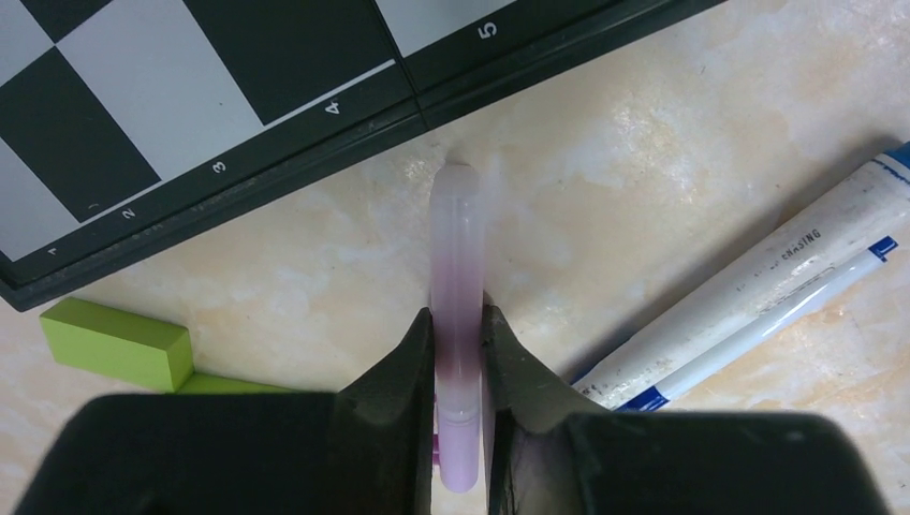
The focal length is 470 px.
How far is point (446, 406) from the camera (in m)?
0.139
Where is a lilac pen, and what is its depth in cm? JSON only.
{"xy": [457, 246], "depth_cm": 11.4}
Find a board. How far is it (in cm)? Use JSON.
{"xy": [215, 87], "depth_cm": 10.3}
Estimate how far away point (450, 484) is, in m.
0.163
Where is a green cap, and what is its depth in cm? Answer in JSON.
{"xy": [113, 341], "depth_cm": 17.0}
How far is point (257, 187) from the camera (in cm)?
11.4
